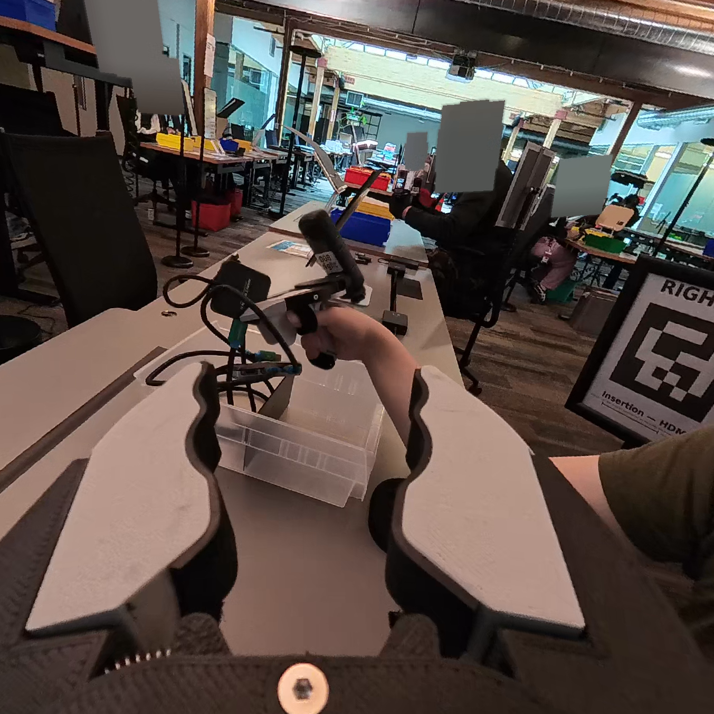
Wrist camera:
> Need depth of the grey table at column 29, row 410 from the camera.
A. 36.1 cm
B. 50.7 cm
B
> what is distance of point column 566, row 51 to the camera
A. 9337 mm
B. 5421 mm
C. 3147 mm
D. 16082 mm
B
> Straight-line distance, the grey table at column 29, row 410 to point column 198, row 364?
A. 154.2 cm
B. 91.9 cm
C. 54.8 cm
C
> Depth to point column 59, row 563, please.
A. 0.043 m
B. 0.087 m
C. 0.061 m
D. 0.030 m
C
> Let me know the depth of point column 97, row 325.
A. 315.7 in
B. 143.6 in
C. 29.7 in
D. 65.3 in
C
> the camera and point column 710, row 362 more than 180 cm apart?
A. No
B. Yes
A
